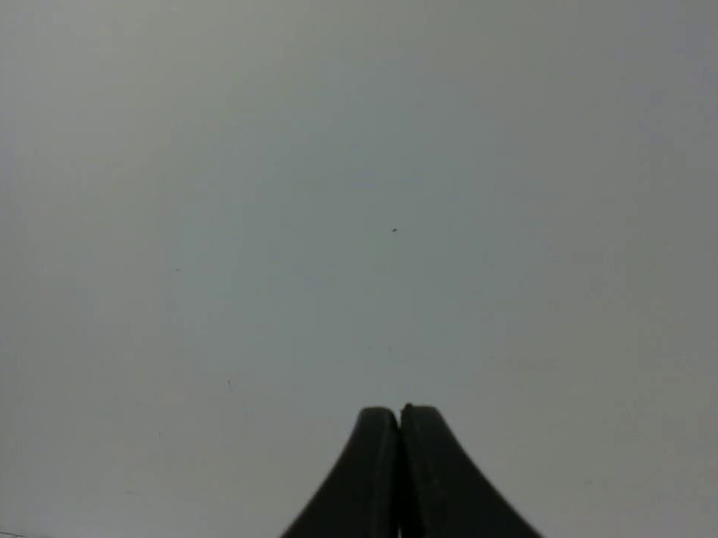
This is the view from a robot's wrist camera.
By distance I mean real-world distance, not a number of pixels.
Q: Tell me how far it is between the spot at column 443, row 52 and the spot at column 212, row 336.
A: 29.1 cm
Q: Say how far the spot at column 421, row 266 is from the spot at column 429, row 158.
A: 8.3 cm
Q: Estimate the distance from the camera to the spot at column 385, row 508.
A: 8.3 cm
Q: Distance of the spot at column 207, row 444 from the lens?
A: 59.2 cm
Q: Would you say the spot at column 188, row 124 lies more than 38 cm from where the camera is? Reply YES or NO.
A: YES
Q: How far back from the lens is the spot at column 429, row 158?
A: 49.9 cm
Q: Please report the distance between the lens and the spot at column 421, row 266.
A: 52.1 cm
Q: Distance of the spot at column 212, row 336 from the lens?
A: 57.0 cm
